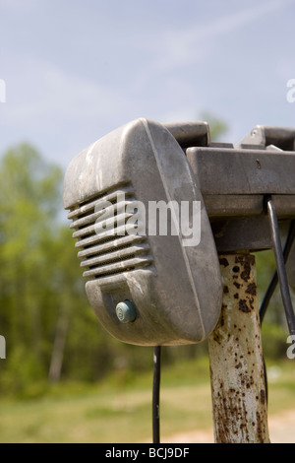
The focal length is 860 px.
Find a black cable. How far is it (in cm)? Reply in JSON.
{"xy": [156, 394], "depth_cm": 81.5}
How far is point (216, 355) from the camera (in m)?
0.762
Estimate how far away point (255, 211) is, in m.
0.761
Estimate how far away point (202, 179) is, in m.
0.734
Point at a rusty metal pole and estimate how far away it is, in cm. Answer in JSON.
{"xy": [238, 358], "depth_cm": 74.9}
